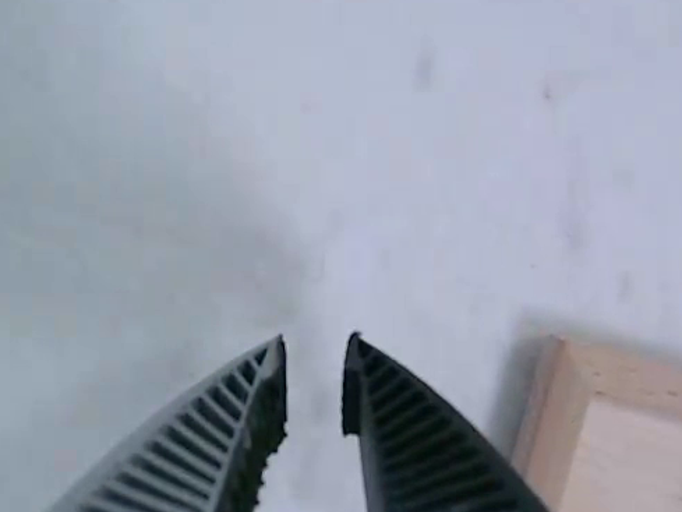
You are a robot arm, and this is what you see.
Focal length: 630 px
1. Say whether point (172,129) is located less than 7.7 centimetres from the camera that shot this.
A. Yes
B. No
B.
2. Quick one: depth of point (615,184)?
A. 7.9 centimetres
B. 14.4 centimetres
B.
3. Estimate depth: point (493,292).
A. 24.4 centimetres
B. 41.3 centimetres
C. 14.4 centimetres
C.
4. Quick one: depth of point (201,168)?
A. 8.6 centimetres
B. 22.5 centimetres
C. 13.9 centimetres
C.
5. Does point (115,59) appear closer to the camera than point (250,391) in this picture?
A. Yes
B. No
B.
